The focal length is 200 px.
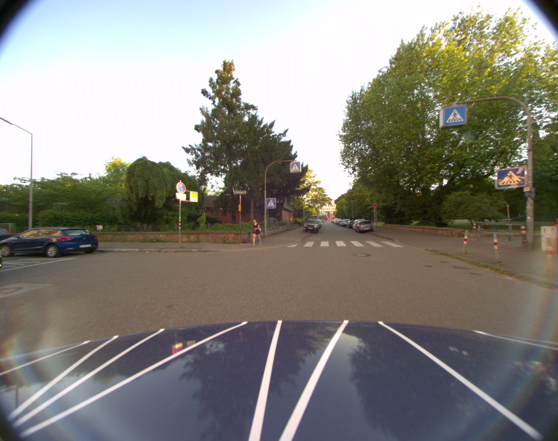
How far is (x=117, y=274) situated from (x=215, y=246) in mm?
5814

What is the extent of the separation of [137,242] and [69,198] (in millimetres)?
11204

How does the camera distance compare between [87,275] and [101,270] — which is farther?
[101,270]

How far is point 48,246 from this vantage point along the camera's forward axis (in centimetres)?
899

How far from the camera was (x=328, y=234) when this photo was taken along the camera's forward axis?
22692mm

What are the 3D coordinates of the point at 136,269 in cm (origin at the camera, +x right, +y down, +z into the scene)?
(-508, 166, 695)

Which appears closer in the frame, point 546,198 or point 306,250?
point 306,250

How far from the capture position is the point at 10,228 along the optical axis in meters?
16.4

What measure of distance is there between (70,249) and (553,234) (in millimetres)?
19807

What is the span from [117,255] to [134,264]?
3.95 meters

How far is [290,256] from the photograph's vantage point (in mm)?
9001

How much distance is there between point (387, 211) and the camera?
3095 centimetres

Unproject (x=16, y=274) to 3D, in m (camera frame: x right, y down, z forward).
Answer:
(-9.13, 1.77, 6.78)

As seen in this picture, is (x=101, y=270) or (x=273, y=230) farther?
(x=273, y=230)

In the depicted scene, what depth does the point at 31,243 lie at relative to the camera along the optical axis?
358 inches

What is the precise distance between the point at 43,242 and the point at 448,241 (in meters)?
21.7

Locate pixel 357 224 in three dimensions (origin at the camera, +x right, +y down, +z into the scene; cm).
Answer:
(959, 27, 2445)

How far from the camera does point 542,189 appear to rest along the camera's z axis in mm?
15459

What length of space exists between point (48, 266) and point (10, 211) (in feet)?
76.0

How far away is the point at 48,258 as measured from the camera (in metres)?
9.68

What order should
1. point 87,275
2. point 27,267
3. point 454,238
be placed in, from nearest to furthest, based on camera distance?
point 87,275 < point 27,267 < point 454,238

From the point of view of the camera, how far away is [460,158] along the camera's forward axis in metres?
14.9

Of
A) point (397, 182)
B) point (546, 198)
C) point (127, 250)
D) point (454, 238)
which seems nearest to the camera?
point (127, 250)
